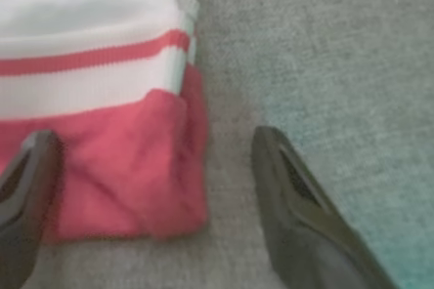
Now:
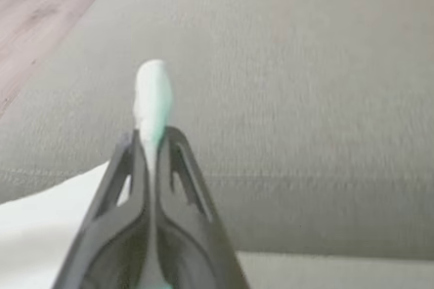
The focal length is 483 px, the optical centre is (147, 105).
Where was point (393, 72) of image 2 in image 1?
out of view
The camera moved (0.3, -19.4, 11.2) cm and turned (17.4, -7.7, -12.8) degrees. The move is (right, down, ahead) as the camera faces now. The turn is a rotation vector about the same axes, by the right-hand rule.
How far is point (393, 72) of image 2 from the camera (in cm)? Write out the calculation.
Same point in image 1: out of view, so can't triangulate
Depth by eye ≈ 43.0 cm
